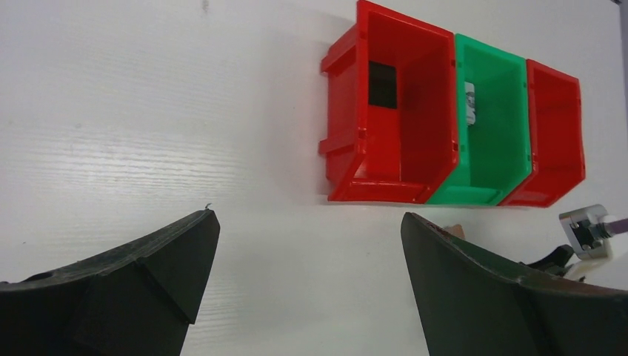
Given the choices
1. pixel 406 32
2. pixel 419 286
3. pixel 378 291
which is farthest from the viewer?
pixel 378 291

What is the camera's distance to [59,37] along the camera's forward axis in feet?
0.814

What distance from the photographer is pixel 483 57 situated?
0.369 metres

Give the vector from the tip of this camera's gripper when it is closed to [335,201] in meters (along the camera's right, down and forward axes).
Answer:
(0.022, 0.002, 0.162)

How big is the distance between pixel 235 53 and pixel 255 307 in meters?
0.241

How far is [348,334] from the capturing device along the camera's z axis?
33.8 centimetres

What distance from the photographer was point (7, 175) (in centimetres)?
22.8

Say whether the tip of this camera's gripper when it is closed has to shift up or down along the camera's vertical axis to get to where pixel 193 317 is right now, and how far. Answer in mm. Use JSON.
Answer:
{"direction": "down", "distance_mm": 36}

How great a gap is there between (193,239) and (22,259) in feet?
0.651

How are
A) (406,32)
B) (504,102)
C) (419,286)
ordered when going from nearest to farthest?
(419,286) < (406,32) < (504,102)

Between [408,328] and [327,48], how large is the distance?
0.333 metres

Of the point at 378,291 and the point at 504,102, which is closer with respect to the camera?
the point at 378,291

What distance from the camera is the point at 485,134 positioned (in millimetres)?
424

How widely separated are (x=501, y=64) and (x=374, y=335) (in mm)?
350

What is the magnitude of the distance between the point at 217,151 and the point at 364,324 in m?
0.238

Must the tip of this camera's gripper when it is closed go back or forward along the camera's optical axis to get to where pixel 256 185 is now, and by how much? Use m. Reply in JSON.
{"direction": "forward", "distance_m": 0.158}

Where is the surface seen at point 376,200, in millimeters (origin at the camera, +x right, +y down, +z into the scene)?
(60, 19, 332)

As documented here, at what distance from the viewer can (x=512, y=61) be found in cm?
37.9

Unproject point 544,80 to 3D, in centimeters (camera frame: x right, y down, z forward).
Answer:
(29.8, -13.3, 41.9)

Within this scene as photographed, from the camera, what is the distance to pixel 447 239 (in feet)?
0.338

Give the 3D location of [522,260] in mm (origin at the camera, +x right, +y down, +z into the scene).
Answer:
(306, 118, 477)

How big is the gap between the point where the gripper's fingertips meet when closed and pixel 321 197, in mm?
188

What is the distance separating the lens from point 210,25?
30.1cm

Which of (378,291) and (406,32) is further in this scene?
(378,291)

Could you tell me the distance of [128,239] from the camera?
0.257 meters

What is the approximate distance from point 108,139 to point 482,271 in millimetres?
281

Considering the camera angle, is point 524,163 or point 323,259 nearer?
point 323,259
